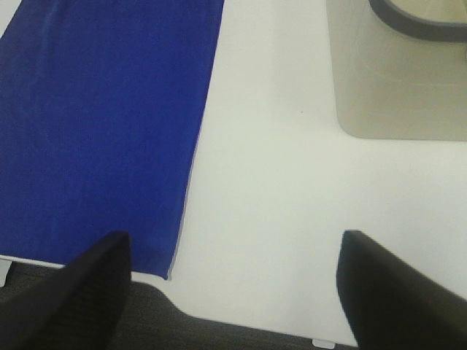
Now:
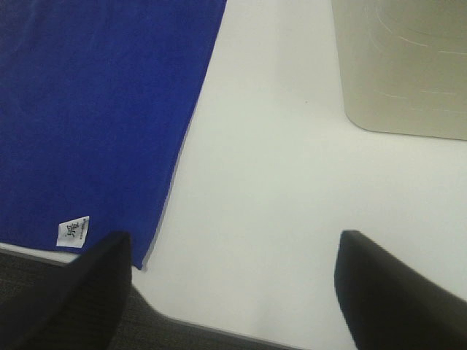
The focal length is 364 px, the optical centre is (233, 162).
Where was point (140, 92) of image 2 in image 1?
[150, 115]
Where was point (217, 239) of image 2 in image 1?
[228, 249]
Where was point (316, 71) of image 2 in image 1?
[311, 78]
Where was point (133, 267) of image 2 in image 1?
[160, 278]
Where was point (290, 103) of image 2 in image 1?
[287, 114]
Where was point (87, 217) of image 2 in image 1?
hidden
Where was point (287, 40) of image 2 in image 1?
[283, 46]
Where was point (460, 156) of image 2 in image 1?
[445, 155]
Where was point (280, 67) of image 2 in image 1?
[277, 76]
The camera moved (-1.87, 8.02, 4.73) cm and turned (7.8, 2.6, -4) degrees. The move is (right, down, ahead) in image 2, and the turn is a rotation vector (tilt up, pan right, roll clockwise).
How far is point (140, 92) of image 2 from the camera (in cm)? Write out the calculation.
Match in image 1: (150, 115)
Lens distortion: small
With the camera's turn undone = (150, 115) rotated by (-7.8, -2.6, 4) degrees = (135, 158)
Parallax in y = 158 − 92 = 66 px
Pixels from centre = 158 − 162 = -4 px
Depth = (focal length × move down − pixels from centre × move ahead) ÷ parallax = (364 × 8.02 − (-4) × 4.73) ÷ 66 = (2919.28 − (-18.92)) ÷ 66 = 2938.2 ÷ 66 = 44.5 cm
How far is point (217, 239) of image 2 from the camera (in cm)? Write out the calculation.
Match in image 1: (228, 249)
Lens distortion: small
With the camera's turn undone = (228, 249) rotated by (-7.8, -2.6, 4) degrees = (203, 303)
Parallax in y = 303 − 239 = 64 px
Pixels from centre = 303 − 162 = 141 px
Depth = (focal length × move down − pixels from centre × move ahead) ÷ parallax = (364 × 8.02 − 141 × 4.73) ÷ 64 = (2919.28 − 666.93) ÷ 64 = 2252.35 ÷ 64 = 35.2 cm
